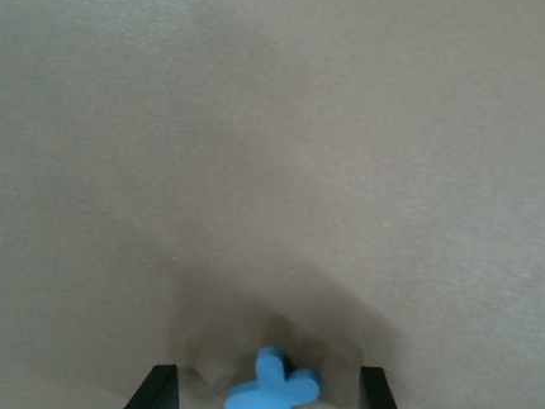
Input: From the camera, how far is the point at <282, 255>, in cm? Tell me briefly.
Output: Around 15.0 cm.
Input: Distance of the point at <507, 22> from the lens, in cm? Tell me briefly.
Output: Around 14.0 cm.
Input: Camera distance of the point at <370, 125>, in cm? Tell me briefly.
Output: Roughly 14.5 cm from the viewpoint.
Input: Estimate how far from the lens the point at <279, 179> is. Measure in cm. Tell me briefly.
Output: Close to 14.8 cm.
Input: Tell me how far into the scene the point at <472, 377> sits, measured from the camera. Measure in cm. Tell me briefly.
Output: 15.0 cm from the camera.
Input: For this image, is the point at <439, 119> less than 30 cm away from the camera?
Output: Yep.
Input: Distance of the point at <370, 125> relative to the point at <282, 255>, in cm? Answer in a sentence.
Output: My estimate is 4.7 cm.
